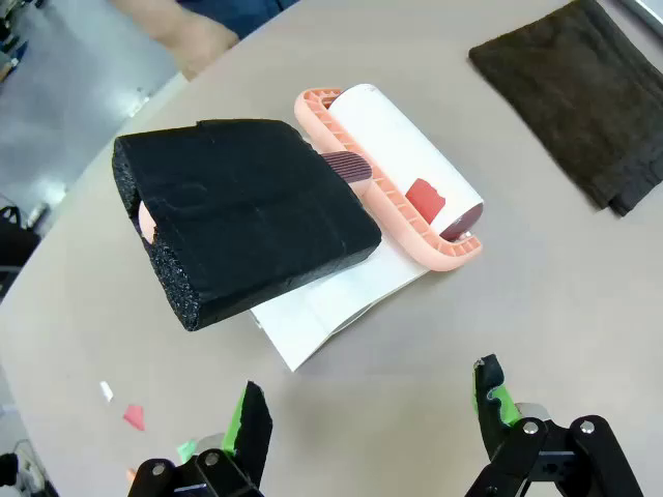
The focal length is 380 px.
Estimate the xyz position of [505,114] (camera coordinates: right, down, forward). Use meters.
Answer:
(0.128, -0.103, 0.243)

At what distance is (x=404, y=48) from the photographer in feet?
0.875

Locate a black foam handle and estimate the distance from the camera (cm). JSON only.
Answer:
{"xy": [250, 212], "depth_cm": 12.0}

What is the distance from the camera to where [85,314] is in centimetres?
28.2

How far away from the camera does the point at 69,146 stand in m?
1.176

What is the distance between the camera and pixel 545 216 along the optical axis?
0.227 m

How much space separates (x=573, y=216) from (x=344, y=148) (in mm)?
166

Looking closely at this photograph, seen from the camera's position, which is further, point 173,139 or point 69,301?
point 69,301

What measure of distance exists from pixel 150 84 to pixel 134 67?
12.1cm

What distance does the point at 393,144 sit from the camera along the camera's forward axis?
7.68 inches

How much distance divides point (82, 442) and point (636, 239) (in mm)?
498

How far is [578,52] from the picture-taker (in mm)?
231

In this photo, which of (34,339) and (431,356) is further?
(34,339)

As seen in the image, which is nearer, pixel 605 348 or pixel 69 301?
pixel 605 348

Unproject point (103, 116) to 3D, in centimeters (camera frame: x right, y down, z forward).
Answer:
(-89.3, -53.6, 120.6)

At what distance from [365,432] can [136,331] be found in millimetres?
192

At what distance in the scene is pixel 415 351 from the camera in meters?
0.230

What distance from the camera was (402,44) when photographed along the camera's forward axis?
0.268 m
